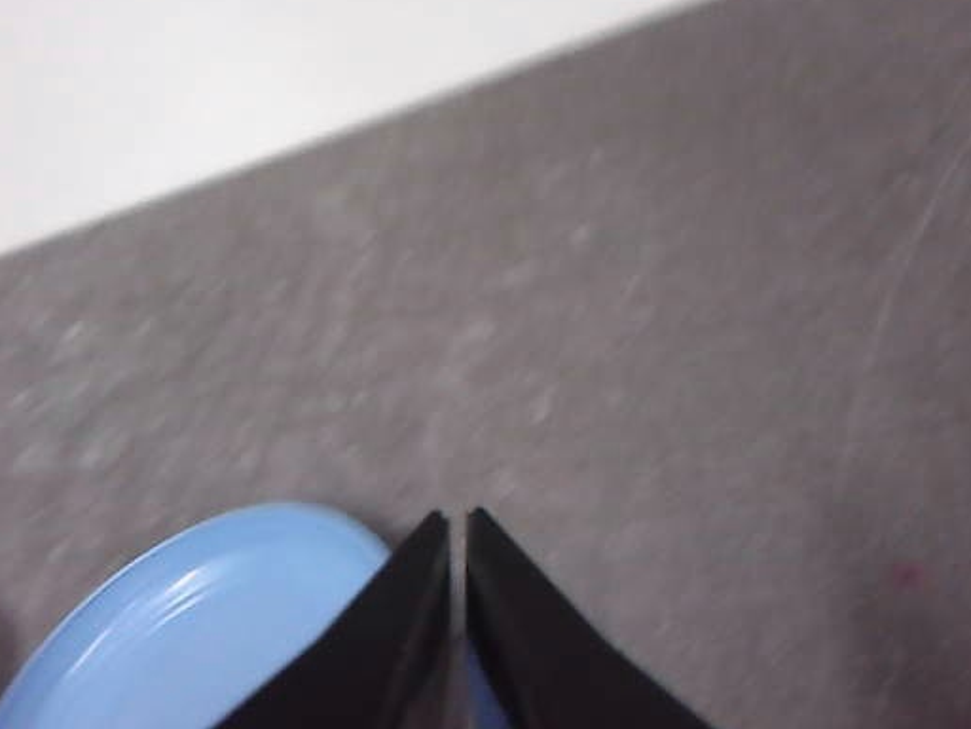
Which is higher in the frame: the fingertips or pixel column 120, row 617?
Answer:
The fingertips are higher in the frame.
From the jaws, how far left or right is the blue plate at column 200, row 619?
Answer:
Around 111 mm to the left.
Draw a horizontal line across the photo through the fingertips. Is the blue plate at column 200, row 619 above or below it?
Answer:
The blue plate at column 200, row 619 appears below the fingertips in the photo.
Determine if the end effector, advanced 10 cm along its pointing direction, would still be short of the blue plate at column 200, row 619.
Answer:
yes
